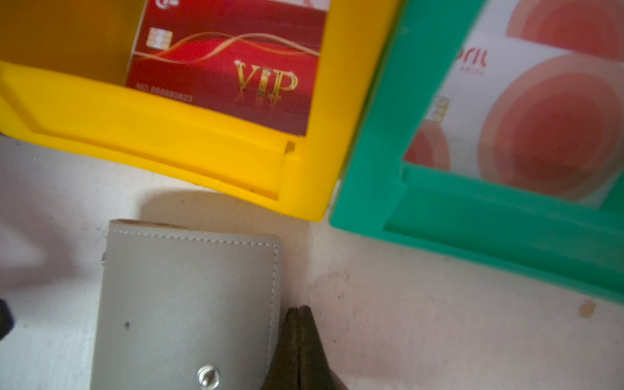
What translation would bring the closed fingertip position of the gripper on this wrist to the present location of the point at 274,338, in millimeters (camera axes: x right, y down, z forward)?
(-9, 2, -10)

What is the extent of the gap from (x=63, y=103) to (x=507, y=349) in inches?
7.44

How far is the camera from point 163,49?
9.9 cm

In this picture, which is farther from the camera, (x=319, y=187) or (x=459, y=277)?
(x=459, y=277)

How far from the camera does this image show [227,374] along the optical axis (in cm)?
8.3

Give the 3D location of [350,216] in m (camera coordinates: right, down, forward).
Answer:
(0.015, 0.006, 0.064)

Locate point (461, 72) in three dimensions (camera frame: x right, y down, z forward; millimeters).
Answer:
(61, -43, 82)

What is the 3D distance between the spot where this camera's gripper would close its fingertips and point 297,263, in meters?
0.02

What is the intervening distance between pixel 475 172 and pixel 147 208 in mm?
149

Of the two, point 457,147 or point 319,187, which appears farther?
point 457,147

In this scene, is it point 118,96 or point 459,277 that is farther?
point 459,277

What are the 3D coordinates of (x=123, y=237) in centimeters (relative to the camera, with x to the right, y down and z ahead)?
(-7.0, 1.6, 8.7)

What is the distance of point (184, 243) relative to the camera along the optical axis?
0.278 ft

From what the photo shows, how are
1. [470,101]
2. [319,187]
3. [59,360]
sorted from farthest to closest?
[59,360]
[470,101]
[319,187]

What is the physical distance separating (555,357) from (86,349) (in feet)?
0.70

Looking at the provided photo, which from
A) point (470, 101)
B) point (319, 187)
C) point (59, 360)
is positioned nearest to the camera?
point (319, 187)

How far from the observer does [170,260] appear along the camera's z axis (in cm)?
8.5

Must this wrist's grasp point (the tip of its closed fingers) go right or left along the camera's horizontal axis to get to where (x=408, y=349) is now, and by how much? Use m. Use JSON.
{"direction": "right", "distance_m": 0.050}

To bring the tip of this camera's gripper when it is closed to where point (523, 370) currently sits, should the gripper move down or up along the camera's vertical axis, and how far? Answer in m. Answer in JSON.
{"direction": "down", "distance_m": 0.021}

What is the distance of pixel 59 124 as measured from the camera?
73 mm

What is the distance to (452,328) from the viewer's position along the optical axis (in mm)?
97

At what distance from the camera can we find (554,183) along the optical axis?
0.285ft

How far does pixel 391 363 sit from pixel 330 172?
9.4 cm

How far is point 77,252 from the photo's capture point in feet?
0.35

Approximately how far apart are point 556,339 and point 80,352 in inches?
8.52

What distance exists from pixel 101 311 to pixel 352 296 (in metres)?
0.10

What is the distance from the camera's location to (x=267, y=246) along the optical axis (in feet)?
0.28
